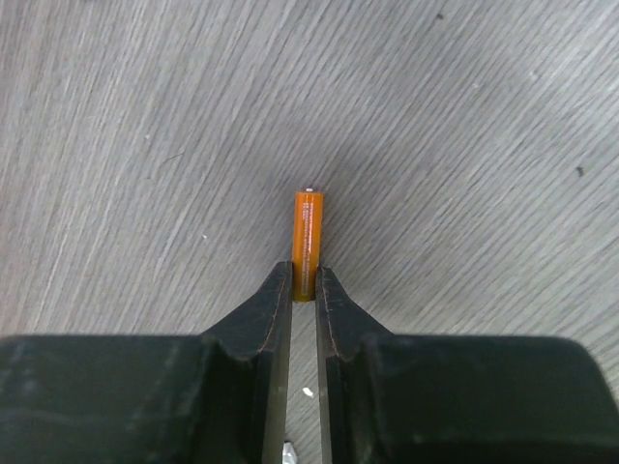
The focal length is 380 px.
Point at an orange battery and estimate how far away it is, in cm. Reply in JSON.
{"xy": [308, 200], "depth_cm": 14.0}
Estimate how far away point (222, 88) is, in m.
0.146
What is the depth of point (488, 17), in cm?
11.5
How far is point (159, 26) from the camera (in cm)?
14.7
